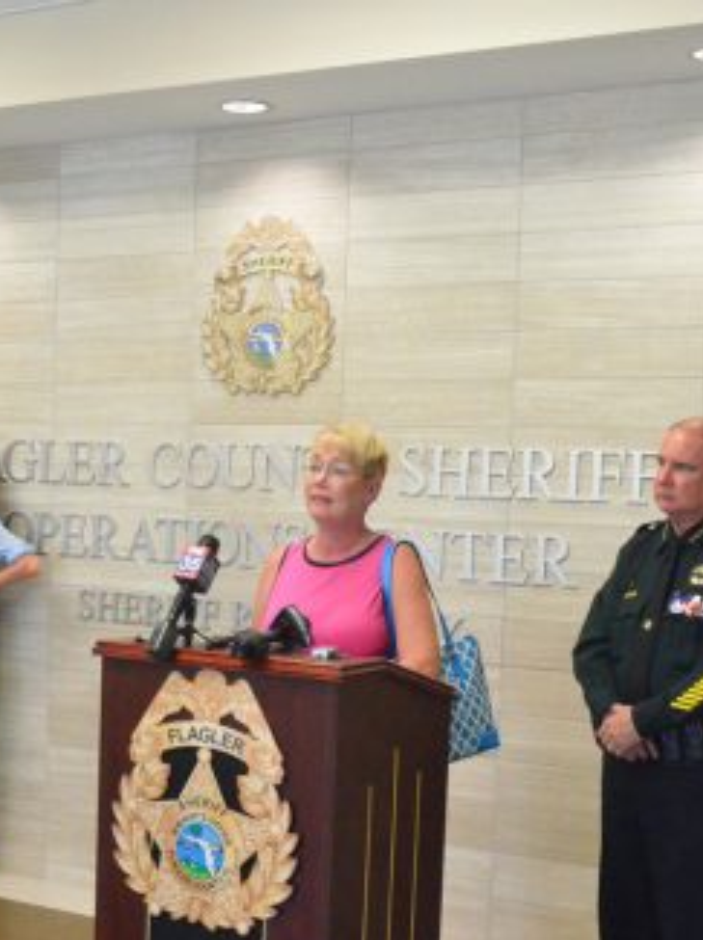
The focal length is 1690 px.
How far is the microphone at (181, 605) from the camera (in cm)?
327.1
